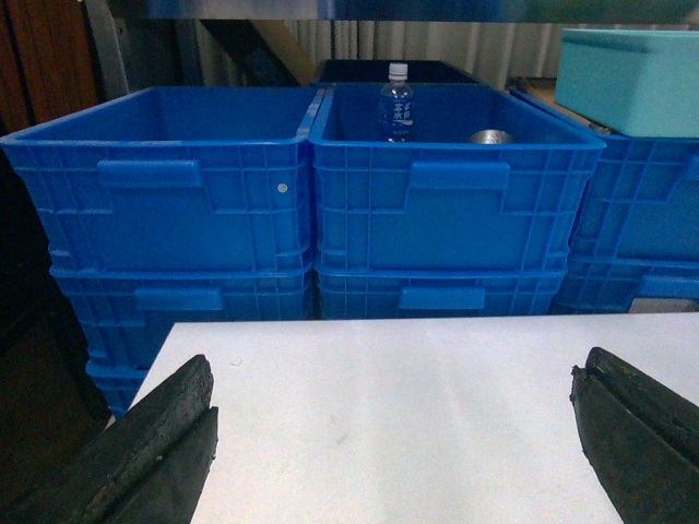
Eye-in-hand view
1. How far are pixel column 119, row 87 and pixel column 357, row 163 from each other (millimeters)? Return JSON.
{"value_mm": 509}
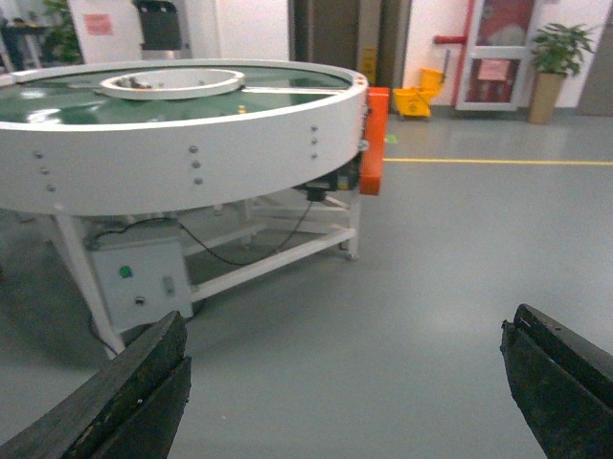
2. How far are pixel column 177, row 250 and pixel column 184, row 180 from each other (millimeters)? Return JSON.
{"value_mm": 276}
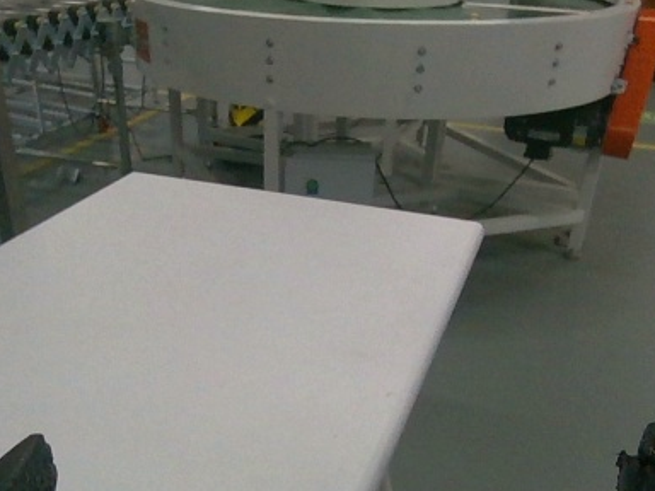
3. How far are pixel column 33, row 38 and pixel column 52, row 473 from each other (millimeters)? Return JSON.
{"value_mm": 2329}
